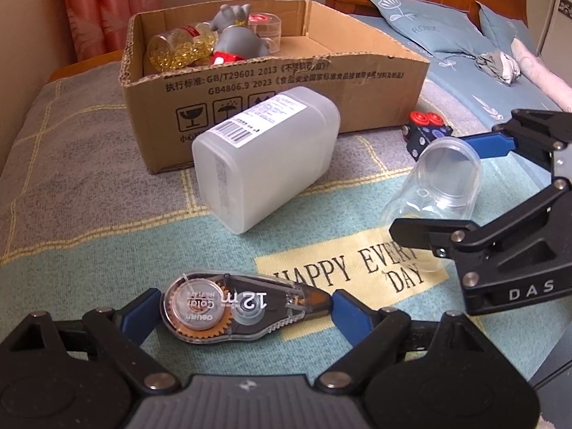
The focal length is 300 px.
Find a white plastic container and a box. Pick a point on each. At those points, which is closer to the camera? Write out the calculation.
White plastic container: at (256, 159), depth ≈ 14.5 cm
Box: at (171, 103), depth ≈ 17.0 cm
Comparison: 14.5 < 17.0
Closer: white plastic container
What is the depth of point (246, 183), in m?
0.147
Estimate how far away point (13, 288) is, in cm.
15.3
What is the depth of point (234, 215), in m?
0.166
